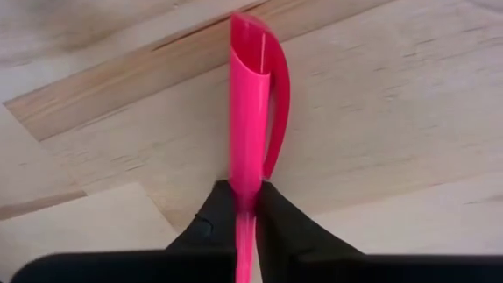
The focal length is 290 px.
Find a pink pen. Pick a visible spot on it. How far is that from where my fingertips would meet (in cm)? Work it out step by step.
Where the fingertips would meet: pixel (250, 197), depth: about 11.0 cm
Pink pen: pixel (258, 63), depth: about 7.1 cm
Ahead = object depth - fingertip depth = 7.1 - 11.0 = -3.9 cm
Right of the fingertips: about -0.2 cm
Down from the fingertips: about -4.0 cm
Total distance = sqrt(ahead^2 + right^2 + down^2) = sqrt((-3.9)^2 + (-0.2)^2 + (-4.0)^2) = 5.6 cm
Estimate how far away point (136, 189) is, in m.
0.10
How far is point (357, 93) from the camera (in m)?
0.08
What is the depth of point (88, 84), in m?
0.08
